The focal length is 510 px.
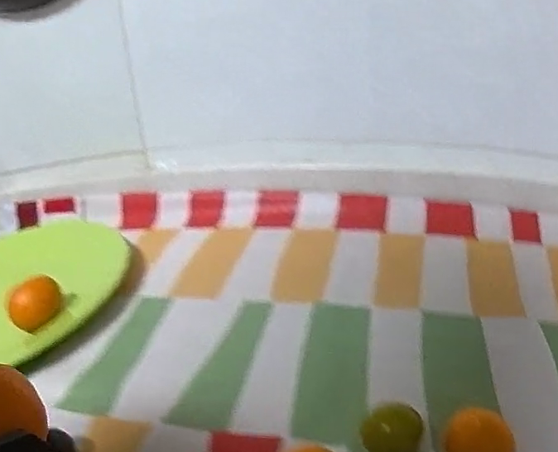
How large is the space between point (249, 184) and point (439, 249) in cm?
17.7

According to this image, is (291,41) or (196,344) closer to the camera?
(196,344)

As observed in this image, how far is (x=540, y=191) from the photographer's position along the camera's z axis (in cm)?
40.8

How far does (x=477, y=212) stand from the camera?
0.42 meters

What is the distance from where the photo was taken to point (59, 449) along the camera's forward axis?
8.27 inches

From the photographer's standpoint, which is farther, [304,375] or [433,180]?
[433,180]

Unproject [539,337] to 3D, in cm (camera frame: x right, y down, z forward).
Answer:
(16.2, 6.2, 28.3)

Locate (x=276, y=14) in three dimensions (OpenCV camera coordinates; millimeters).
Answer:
(-3, -182, 407)

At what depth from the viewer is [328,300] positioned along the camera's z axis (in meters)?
0.33

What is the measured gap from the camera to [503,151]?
419 mm

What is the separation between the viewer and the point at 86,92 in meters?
0.47

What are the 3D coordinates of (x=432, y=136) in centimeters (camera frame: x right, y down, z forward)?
(13.0, -8.2, 42.7)

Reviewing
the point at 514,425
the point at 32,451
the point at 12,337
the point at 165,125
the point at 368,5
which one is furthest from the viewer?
the point at 165,125

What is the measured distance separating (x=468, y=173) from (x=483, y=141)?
0.111ft

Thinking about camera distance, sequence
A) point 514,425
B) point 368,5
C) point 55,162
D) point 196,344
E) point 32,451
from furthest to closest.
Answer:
point 55,162 → point 368,5 → point 196,344 → point 514,425 → point 32,451

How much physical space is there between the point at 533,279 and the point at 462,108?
6.24 inches

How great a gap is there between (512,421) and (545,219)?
0.787 ft

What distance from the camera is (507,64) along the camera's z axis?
0.39 meters

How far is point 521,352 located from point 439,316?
0.191ft

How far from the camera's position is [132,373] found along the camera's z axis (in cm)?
28.3

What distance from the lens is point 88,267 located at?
38.9 cm

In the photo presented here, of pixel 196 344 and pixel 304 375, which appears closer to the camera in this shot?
pixel 304 375

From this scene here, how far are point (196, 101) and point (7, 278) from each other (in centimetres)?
22.7
